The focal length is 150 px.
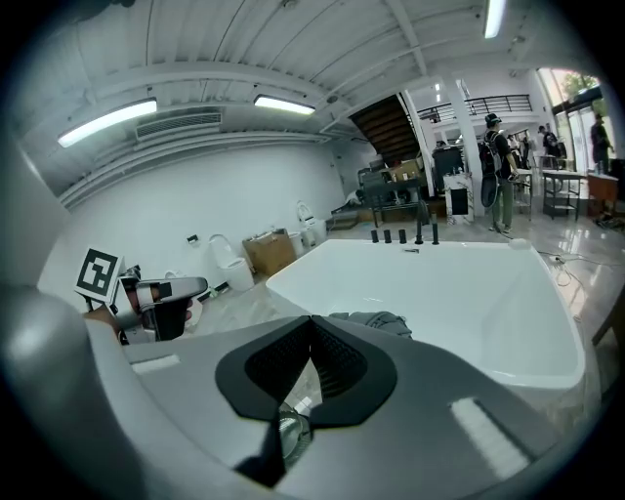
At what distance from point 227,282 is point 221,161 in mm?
2221

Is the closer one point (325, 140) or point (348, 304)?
point (348, 304)

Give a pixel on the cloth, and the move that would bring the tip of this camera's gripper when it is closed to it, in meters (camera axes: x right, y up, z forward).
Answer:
(376, 319), offset (0.193, -0.170, 0.283)

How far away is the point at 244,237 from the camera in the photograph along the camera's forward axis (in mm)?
2641

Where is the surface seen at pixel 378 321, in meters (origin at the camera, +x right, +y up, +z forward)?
(0.191, -0.227, 0.384)

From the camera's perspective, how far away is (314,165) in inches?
150.38

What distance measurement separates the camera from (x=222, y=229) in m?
2.362

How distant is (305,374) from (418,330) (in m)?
0.755

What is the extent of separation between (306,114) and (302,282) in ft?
11.433

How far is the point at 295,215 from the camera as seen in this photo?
3.410 metres

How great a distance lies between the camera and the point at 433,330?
639mm

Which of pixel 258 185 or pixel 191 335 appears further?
pixel 258 185

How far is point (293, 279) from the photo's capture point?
3.353 feet

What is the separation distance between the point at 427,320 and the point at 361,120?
13.675ft

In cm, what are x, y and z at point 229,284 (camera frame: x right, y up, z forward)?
(-141.9, -68.3, 225.9)

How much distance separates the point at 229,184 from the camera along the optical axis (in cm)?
241.5

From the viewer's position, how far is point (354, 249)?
3.610ft

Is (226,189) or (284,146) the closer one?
(226,189)
